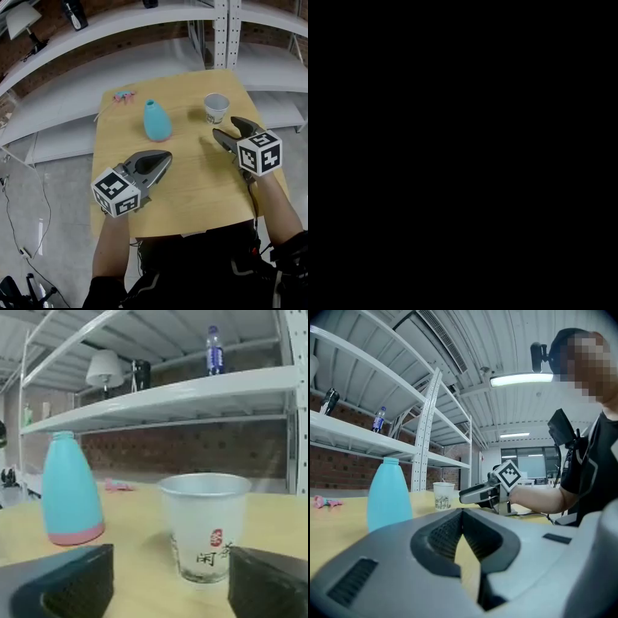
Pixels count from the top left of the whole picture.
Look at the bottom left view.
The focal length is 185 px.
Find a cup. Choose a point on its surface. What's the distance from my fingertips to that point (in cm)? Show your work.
Where the fingertips would meet: at (160, 541), depth ≈ 10.7 cm
Cup: at (203, 527), depth ≈ 12.5 cm
Forward = object depth - fingertip depth = 12.5 - 10.7 = 1.8 cm
Right of the fingertips ≈ 2.9 cm
Down from the fingertips ≈ -0.2 cm
Total distance = √(forward² + right² + down²) = √(1.8² + 2.9² + (-0.2)²) = 3.4 cm
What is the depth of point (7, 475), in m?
3.25
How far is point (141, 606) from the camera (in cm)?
12.5
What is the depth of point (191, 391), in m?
0.48
